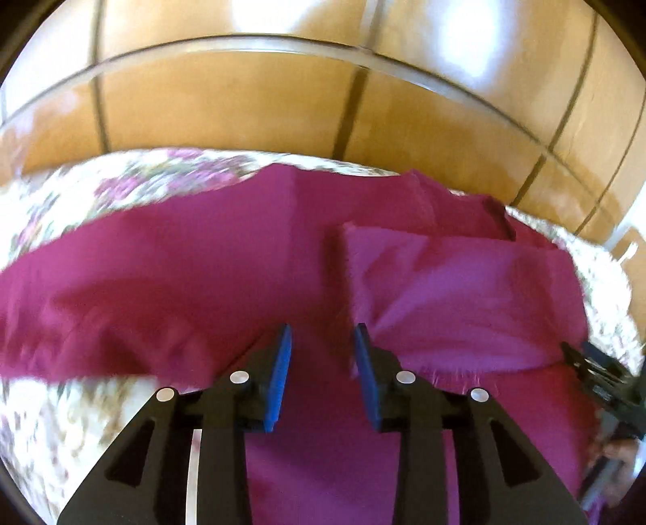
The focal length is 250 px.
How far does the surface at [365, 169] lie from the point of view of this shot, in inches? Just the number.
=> 12.8
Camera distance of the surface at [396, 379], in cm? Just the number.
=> 7.6
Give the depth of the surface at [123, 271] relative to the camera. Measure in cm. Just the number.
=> 13.5
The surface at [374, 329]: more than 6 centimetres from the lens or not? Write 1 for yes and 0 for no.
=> 1
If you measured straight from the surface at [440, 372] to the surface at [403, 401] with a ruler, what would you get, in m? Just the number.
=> 0.088
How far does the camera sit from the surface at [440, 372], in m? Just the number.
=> 0.138
